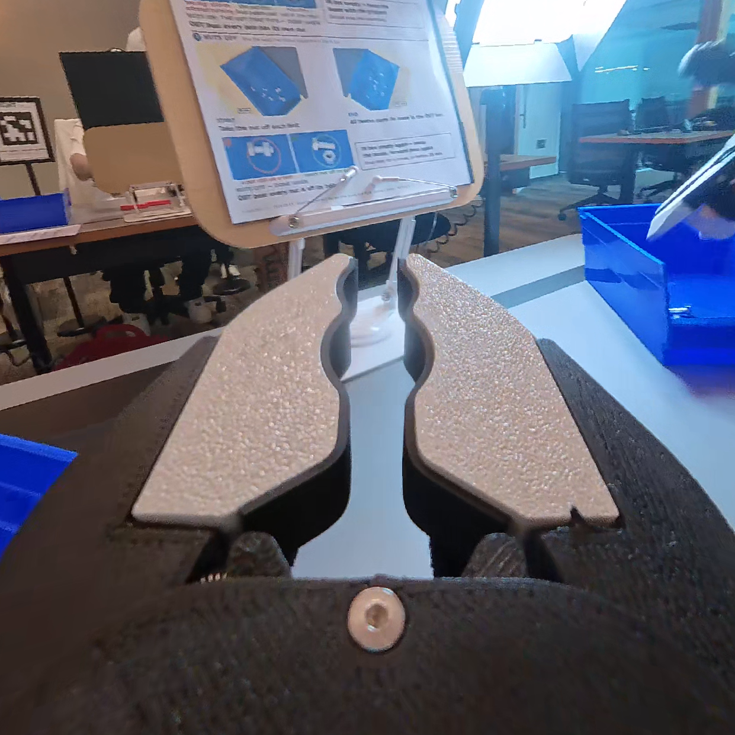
**Question:** Is point (249, 543) located more distant from the camera compared to point (121, 182)? (yes/no)
**Answer:** No.

**Question:** Camera-to-point (84, 256) range? (Unit: inches) No need to be exact.
**Answer:** By my estimate, point (84, 256) is 61 inches from the camera.

**Question:** which is nearer, point (53, 294) or point (506, 657)
**Answer:** Of point (53, 294) and point (506, 657), the shallower in depth is point (506, 657).

**Question:** What's the distance to point (613, 282) from the camera position? (Unit: inches) No need to be exact.
**Answer:** Point (613, 282) sits 22 inches from the camera.

**Question:** Is distance camera to point (357, 566) smaller than 5.6 inches? (yes/no)
**Answer:** No.

**Question:** Based on this photo, what's the distance between point (53, 294) and point (506, 657)? (Unit: inches) No need to be exact.
**Answer:** A straight line from point (53, 294) to point (506, 657) would be 157 inches long.

